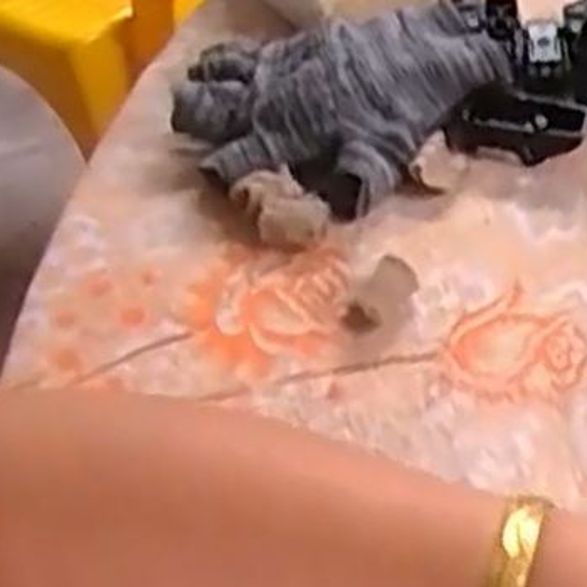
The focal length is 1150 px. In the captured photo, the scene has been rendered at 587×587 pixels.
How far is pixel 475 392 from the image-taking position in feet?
1.302

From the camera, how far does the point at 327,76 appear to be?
0.462 meters

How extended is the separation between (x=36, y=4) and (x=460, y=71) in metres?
0.859

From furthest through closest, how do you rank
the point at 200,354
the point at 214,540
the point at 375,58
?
the point at 375,58
the point at 200,354
the point at 214,540

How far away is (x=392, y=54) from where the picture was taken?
1.583 ft

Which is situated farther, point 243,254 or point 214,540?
point 243,254

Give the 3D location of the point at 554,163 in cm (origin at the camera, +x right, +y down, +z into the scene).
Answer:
(10.8, -5.3, 47.0)

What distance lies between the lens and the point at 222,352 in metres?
0.418

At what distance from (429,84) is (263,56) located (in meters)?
0.074

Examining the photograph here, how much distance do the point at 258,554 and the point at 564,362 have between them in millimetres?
164

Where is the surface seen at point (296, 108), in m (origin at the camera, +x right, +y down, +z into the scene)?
(0.001, -0.075, 0.461)

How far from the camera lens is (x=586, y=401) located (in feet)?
1.280

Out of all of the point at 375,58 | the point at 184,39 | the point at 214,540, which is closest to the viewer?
the point at 214,540

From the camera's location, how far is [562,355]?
0.403 meters

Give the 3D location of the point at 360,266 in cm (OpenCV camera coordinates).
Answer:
(2.6, -1.0, 43.7)

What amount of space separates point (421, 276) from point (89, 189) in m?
0.143

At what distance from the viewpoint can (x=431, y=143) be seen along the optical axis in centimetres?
46.5

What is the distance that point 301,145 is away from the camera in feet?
1.499

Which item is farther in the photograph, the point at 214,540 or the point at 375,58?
the point at 375,58

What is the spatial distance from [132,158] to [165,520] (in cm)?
23.5

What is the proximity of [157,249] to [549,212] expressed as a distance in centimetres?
15.6

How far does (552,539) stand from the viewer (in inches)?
10.13

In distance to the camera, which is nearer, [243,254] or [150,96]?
[243,254]
